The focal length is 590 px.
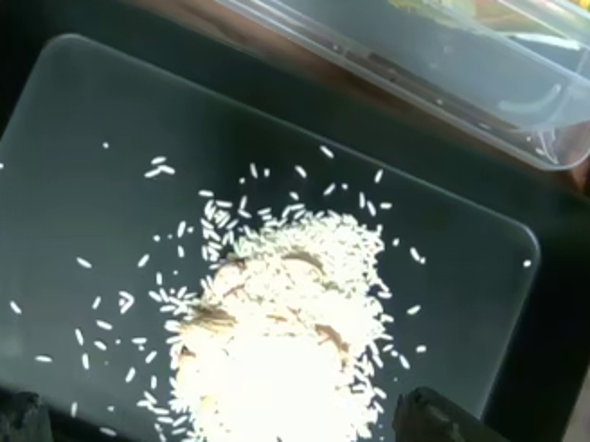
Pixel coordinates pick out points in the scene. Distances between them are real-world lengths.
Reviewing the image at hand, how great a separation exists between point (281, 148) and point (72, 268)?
107 millimetres

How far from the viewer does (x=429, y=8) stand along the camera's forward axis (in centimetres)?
21.9

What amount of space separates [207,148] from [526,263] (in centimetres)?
15.6

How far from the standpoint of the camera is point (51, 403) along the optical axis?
241 mm

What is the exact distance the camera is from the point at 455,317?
278mm

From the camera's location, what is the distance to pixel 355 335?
0.874 ft

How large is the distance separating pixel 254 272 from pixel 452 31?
125 mm

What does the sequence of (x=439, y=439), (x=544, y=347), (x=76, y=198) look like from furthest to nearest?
(x=544, y=347) > (x=76, y=198) > (x=439, y=439)

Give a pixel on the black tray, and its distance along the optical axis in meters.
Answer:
(54, 160), 0.247 meters

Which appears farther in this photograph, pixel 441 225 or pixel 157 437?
pixel 441 225

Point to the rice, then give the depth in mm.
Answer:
(268, 360), 257 mm

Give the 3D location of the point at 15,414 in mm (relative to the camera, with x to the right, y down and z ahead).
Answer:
(-41, 28, 81)

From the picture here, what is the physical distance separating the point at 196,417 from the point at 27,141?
0.468ft

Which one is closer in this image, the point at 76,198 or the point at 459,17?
the point at 459,17

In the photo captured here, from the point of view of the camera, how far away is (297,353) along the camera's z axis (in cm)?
26.0

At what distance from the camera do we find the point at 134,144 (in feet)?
0.832

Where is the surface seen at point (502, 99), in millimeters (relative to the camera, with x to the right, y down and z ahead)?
(91, -54, 273)

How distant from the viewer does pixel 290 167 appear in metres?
0.266

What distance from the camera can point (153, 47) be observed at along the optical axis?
0.835 feet
